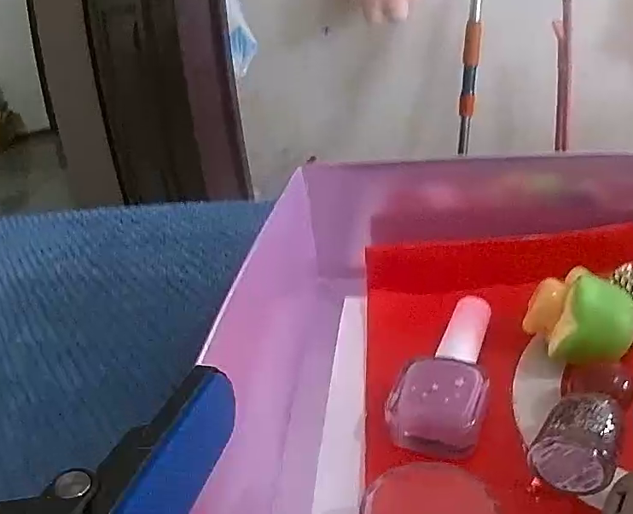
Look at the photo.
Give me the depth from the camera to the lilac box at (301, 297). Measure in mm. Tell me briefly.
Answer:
251 millimetres or so.
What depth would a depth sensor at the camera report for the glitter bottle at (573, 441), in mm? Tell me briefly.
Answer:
Roughly 146 millimetres from the viewpoint.
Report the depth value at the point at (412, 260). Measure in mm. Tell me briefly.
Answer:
Depth: 256 millimetres.
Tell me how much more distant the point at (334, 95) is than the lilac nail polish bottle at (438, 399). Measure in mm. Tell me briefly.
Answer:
The point at (334, 95) is farther by 1064 millimetres.
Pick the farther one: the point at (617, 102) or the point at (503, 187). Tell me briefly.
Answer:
The point at (617, 102) is the farther one.
